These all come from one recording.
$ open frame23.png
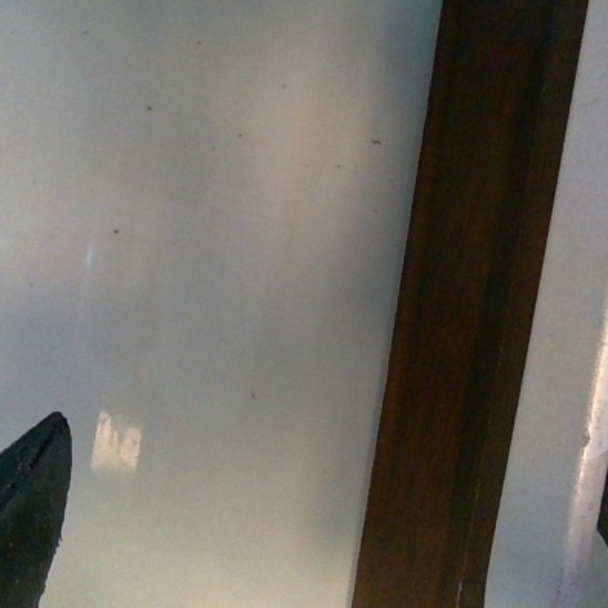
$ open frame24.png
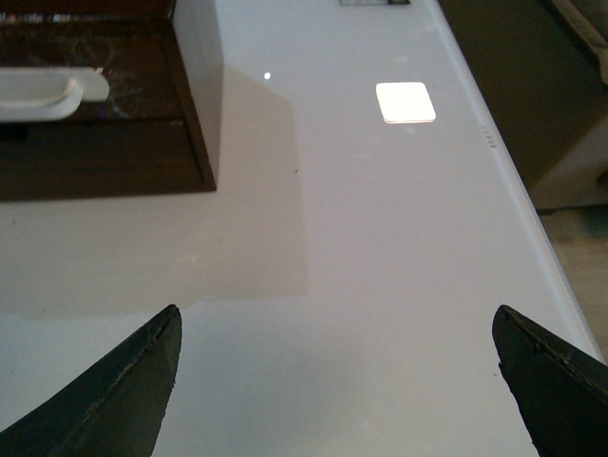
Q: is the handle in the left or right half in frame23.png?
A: Right
